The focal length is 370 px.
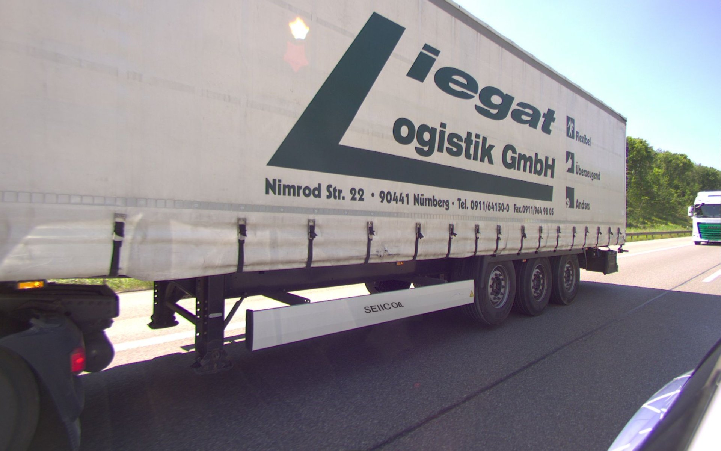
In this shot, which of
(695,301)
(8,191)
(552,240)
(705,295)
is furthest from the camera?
(705,295)

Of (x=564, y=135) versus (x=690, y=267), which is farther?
(x=690, y=267)

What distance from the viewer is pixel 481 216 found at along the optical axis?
187 inches

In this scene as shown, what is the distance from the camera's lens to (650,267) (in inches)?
504

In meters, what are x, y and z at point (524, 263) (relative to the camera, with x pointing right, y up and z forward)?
(2.74, -0.65, 6.05)

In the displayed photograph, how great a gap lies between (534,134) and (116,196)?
566 cm

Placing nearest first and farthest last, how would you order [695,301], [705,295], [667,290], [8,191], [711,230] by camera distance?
[8,191] < [695,301] < [705,295] < [667,290] < [711,230]

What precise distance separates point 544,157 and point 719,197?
31.5 metres

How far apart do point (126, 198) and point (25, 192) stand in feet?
1.42

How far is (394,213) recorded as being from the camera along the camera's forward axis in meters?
3.60

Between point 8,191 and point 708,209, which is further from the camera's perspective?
point 708,209

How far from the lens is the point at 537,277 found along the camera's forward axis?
6.09 m

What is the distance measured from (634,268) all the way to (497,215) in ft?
34.5

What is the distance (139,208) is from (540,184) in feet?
18.2

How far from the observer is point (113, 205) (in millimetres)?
2203

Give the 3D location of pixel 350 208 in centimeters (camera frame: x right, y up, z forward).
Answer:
(-4, 10, 320)

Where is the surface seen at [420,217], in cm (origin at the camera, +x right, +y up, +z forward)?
(70, 4, 405)

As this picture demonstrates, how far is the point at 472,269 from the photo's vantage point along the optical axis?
5.12 m

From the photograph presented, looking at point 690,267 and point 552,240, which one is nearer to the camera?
point 552,240

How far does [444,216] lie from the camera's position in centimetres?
424

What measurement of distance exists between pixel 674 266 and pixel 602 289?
7.23m

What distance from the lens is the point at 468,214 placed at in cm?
457

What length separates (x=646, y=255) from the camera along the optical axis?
17628 millimetres
